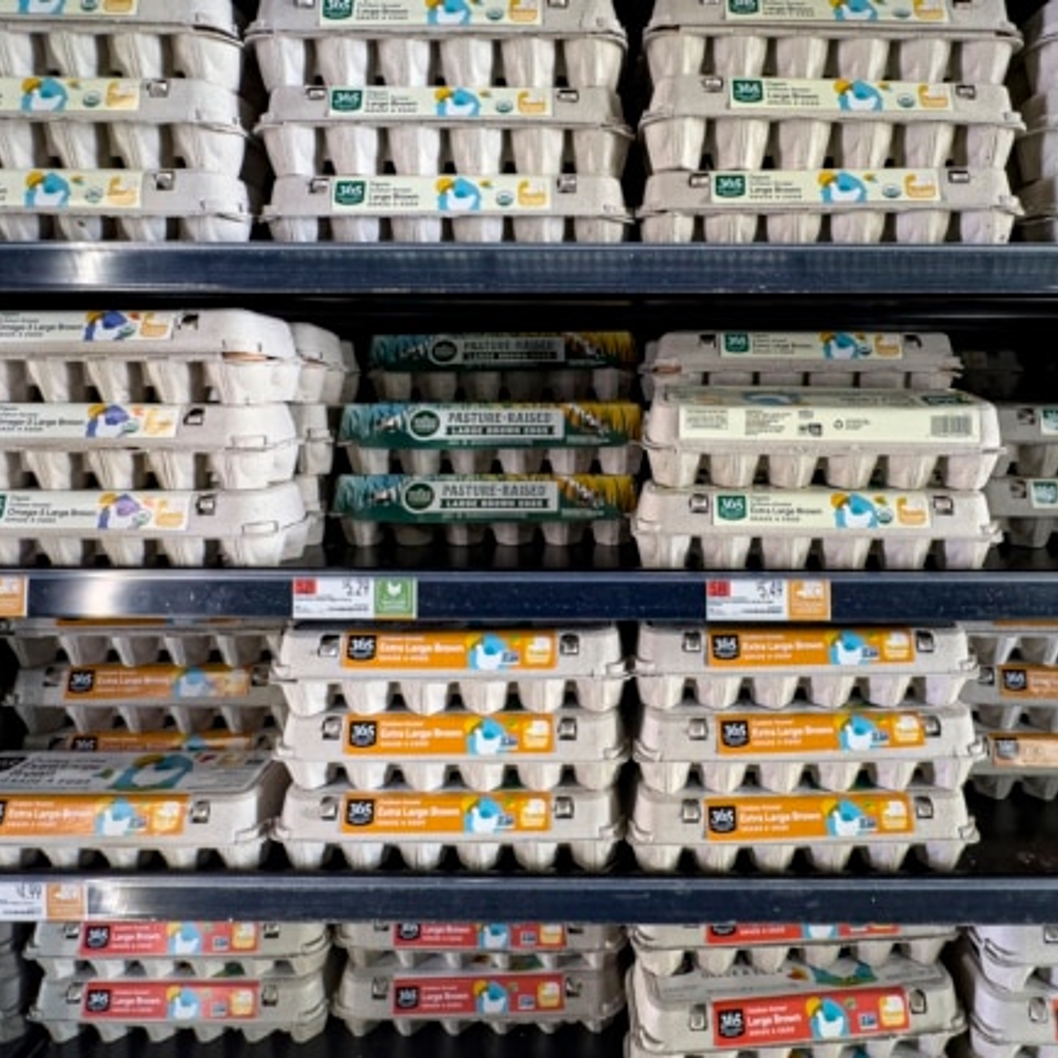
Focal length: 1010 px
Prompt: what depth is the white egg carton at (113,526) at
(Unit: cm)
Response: Around 75.6 cm

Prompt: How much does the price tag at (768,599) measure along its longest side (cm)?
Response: Around 9.0 cm

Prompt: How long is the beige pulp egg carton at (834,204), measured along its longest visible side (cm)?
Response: Around 28.6 cm

